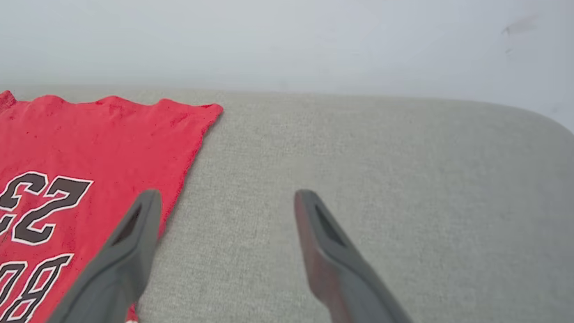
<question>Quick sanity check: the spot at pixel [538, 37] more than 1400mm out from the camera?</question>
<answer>No.</answer>
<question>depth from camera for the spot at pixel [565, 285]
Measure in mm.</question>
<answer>Roughly 270mm.</answer>
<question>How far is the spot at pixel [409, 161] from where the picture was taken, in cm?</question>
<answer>Roughly 36.0cm.</answer>
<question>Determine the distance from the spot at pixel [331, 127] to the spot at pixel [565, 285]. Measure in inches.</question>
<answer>Roughly 9.4in.</answer>
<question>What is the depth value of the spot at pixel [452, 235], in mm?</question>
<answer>Roughly 297mm.</answer>
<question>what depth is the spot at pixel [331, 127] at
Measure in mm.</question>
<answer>Roughly 398mm.</answer>
